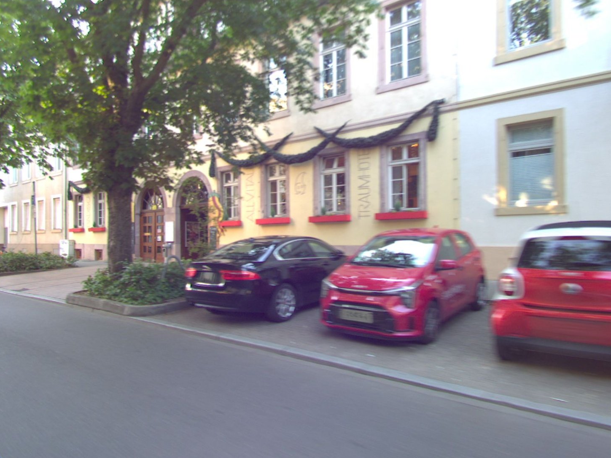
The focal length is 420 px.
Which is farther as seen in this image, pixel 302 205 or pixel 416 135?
pixel 302 205

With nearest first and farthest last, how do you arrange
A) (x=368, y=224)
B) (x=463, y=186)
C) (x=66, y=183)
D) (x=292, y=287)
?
1. (x=292, y=287)
2. (x=463, y=186)
3. (x=368, y=224)
4. (x=66, y=183)

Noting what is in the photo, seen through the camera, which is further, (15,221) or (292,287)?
(15,221)

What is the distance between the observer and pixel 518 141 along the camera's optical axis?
10.0 m

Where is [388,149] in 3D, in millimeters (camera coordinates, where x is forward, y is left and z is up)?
(12001, -2365, 2208)

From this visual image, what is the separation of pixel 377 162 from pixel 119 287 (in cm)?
746

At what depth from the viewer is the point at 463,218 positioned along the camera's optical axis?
417 inches

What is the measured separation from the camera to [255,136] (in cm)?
752

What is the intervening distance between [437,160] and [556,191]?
2.80 meters

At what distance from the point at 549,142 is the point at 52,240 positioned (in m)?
27.2

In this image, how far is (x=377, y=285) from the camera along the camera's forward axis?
546cm

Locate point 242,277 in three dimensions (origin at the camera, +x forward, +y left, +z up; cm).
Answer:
(656, 98, -73)

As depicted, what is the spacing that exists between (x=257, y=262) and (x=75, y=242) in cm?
2152

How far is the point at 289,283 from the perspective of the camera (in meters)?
7.36

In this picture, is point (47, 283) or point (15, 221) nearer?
point (47, 283)

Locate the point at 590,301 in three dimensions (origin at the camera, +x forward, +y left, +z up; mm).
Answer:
(4131, -2789, -688)

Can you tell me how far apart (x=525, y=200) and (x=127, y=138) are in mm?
8986

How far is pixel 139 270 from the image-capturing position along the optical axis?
345 inches

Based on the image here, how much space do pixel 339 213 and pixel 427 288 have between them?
306 inches

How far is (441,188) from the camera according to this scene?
1096 centimetres

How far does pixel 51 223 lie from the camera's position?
86.2 feet

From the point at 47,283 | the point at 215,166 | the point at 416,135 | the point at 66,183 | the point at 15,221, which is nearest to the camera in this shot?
the point at 416,135

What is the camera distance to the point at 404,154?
38.7 feet
